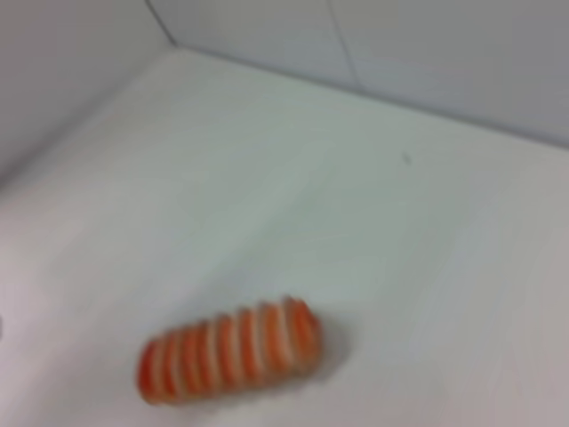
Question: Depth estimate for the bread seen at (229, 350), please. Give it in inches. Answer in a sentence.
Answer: Along the camera's viewing axis, the bread seen at (229, 350) is 13.9 inches out.

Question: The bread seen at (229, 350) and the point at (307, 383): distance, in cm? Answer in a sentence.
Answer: The segment joining the bread seen at (229, 350) and the point at (307, 383) has a length of 5.9 centimetres.

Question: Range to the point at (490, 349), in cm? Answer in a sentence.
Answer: From where the picture was taken, the point at (490, 349) is about 33.3 centimetres away.

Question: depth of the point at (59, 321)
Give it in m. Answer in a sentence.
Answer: The range from the camera to the point at (59, 321) is 0.502 metres.

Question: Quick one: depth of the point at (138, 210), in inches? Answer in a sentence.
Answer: The point at (138, 210) lies at roughly 22.1 inches from the camera.

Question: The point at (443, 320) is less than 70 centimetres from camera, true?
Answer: yes

